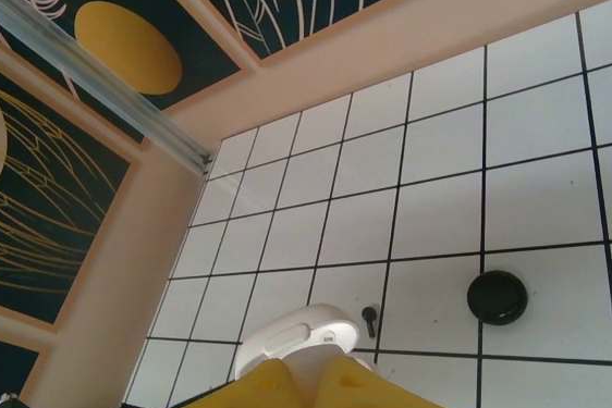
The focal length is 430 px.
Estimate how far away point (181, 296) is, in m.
0.676
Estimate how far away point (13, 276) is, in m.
0.615
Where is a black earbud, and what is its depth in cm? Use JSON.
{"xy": [369, 318], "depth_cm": 44.6}
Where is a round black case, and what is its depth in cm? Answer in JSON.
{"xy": [496, 296], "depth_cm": 36.8}
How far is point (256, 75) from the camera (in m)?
0.690
